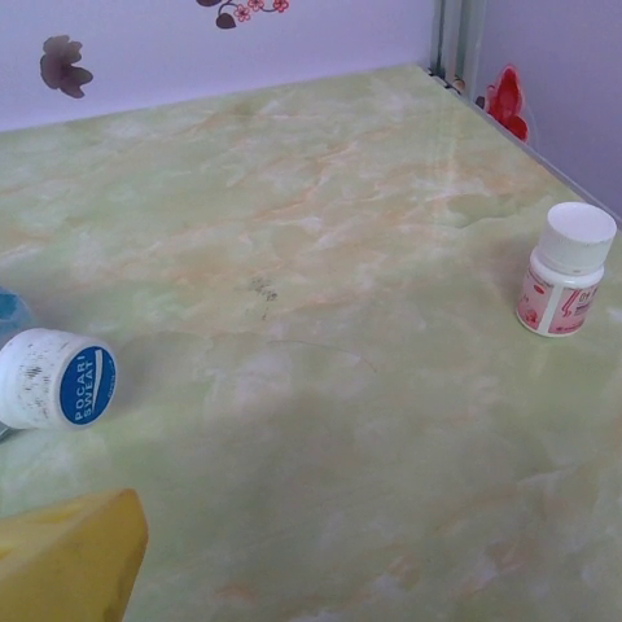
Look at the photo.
### If you removed whichever of the small white-capped jar at (566,272) or the Pocari Sweat bottle at (20,376) is further right in the image, which would remain?
a: the Pocari Sweat bottle b: the small white-capped jar
a

### To grab the Pocari Sweat bottle at (20,376), should the gripper move toward the left or right side of the image?
a: right b: left
b

### Does dragging the small white-capped jar at (566,272) rightward take it away from the middle of the image?
a: yes b: no
a

